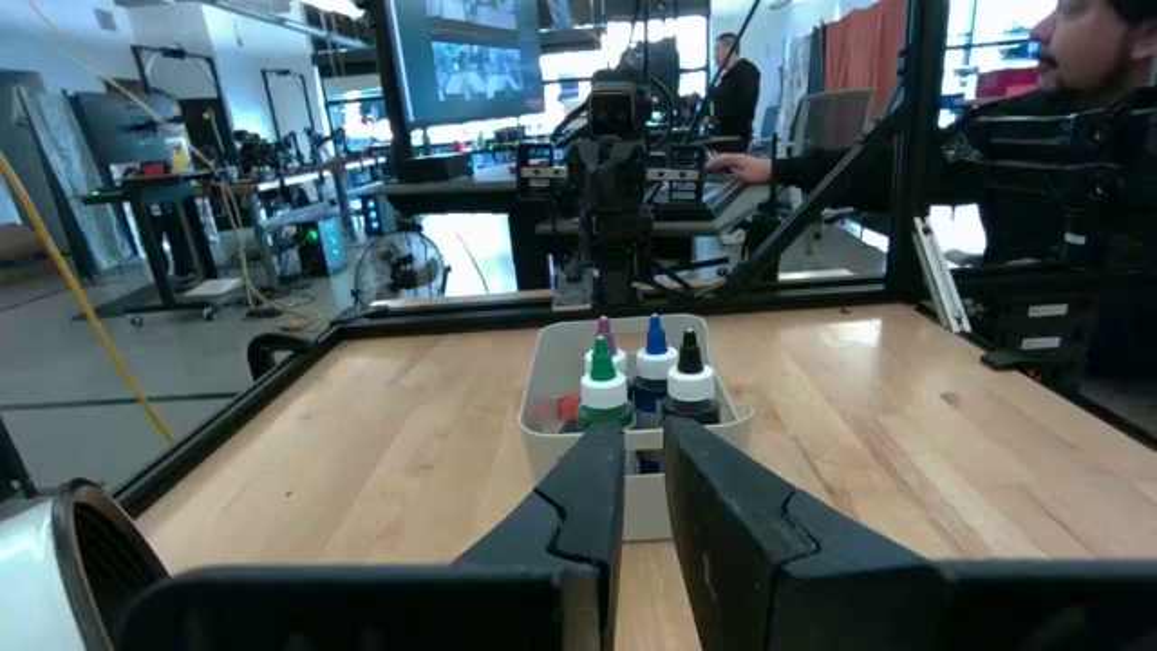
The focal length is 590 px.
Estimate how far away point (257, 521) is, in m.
0.405
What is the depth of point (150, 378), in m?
2.877
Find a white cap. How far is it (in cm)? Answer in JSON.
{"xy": [604, 395], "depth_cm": 34.3}
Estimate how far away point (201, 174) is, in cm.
379.2
